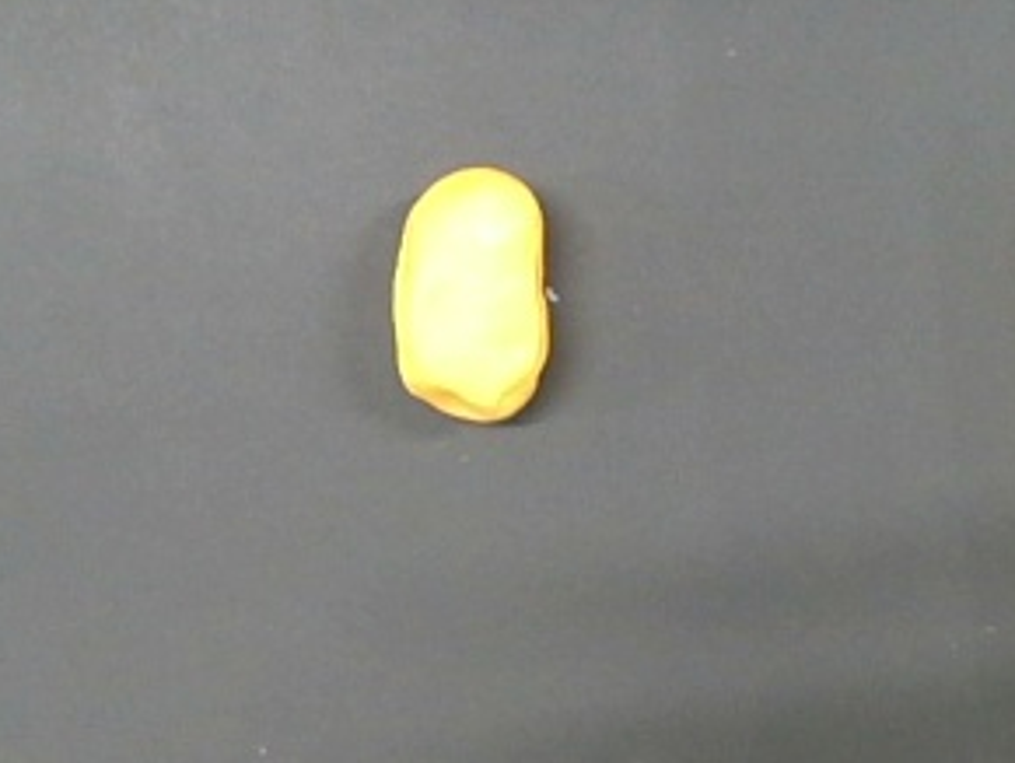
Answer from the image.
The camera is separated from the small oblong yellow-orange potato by 50 cm.
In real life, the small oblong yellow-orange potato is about 9 cm long.
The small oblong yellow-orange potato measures 6 cm across.
